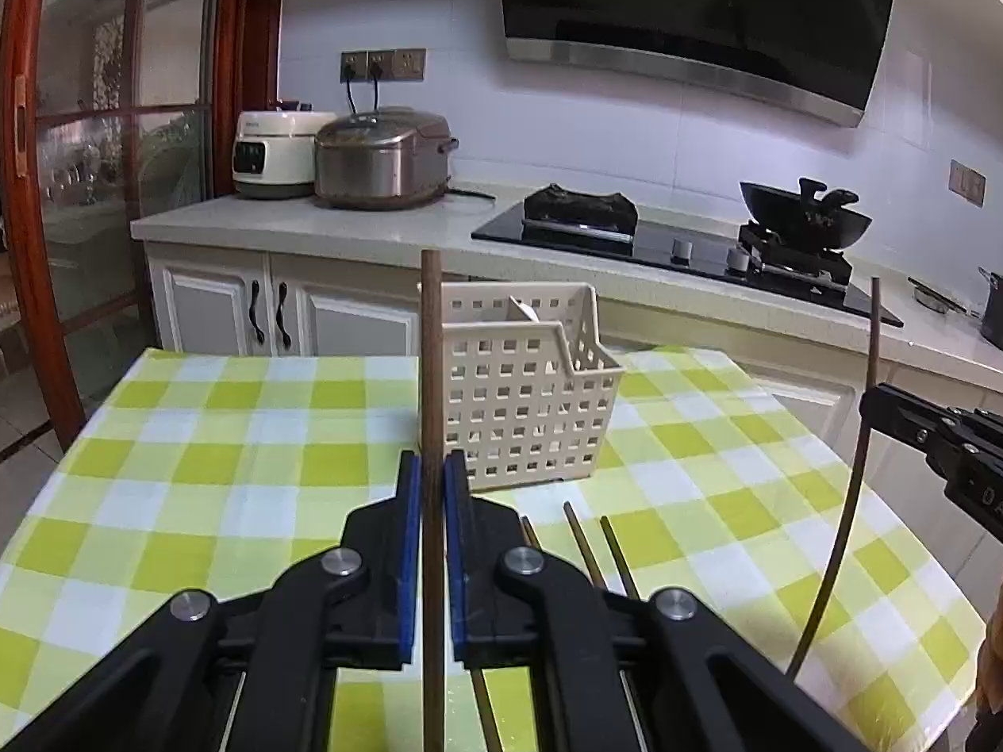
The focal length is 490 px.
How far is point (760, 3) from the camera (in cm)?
66.1
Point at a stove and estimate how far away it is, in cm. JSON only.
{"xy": [551, 220], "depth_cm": 87.6}
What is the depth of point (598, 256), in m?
0.716
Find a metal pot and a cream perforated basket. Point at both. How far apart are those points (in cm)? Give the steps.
Metal pot: pixel (812, 224), depth ~ 65.9 cm
Cream perforated basket: pixel (529, 377), depth ~ 33.5 cm
Difference across the image ~ 65.4 cm
Depth difference = 65.9 - 33.5 = 32.4 cm
Straight-line distance = sqrt(difference across the image**2 + depth difference**2) = sqrt(65.4**2 + 32.4**2) = 73.0 cm
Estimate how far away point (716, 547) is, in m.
0.315
